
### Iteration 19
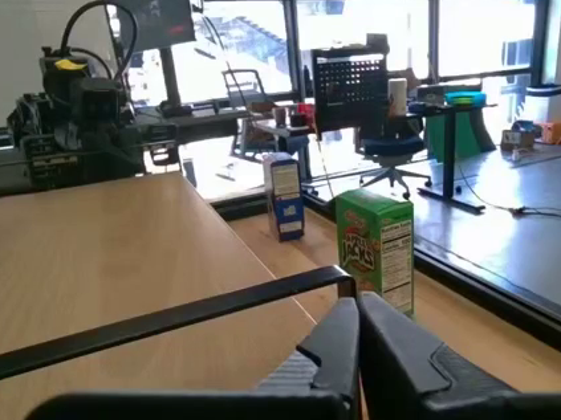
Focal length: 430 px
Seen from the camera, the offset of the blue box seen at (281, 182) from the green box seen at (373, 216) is 0.10 metres to the left, 0.06 metres up and 0.26 metres forward.

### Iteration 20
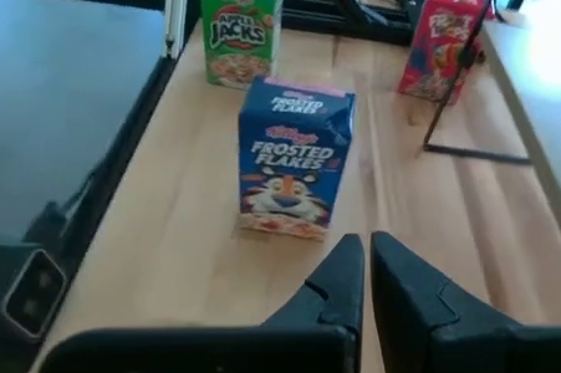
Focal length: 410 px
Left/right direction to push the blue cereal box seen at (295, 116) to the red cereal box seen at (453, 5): right.
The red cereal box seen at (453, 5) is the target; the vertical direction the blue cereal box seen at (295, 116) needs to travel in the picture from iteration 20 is up.
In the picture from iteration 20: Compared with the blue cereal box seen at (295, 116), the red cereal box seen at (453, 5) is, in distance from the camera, farther.
